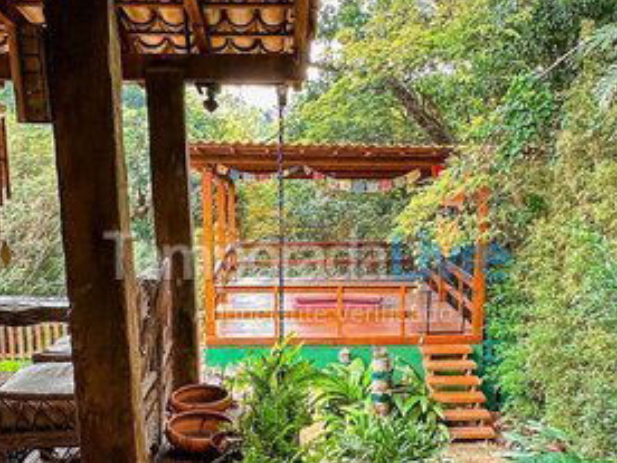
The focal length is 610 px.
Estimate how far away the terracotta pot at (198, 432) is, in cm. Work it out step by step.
Opposite edges: (165, 428), (231, 428)
Physical span ≈ 32.6 cm
Span in the image = 231 - 165 = 66 px
Depth = focal length · physical span / span in the image = 610 · 32.6 / 66 = 301.3 cm
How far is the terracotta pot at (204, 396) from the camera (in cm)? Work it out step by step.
Opposite edges: (169, 399), (232, 398)
Physical span ≈ 35.2 cm
Span in the image = √((232 - 169)² + (399 - 398)²) = 63 px
Depth = focal length · physical span / span in the image = 610 · 35.2 / 63 = 340.8 cm
